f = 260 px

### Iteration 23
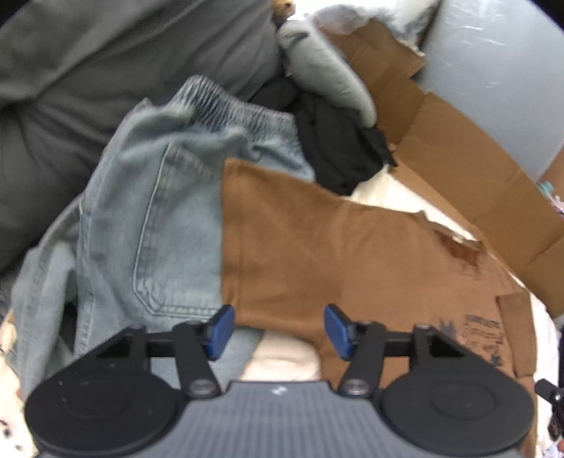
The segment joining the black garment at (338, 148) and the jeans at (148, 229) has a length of 30.7cm.

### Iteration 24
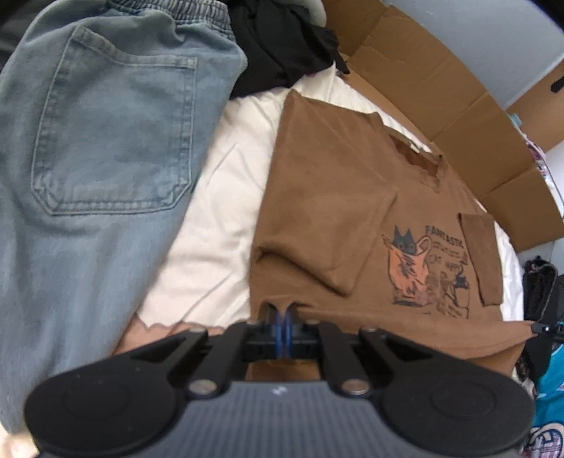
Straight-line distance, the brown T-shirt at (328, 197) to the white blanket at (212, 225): 13.6cm.
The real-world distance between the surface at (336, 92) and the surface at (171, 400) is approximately 47.4cm.
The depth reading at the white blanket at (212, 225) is 22.4cm.
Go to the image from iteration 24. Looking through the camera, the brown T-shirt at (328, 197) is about 28.9cm away.
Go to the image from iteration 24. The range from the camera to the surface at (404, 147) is 41.0cm.
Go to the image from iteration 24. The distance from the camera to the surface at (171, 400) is 5.1cm.
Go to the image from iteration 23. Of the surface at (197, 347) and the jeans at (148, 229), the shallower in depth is the surface at (197, 347).
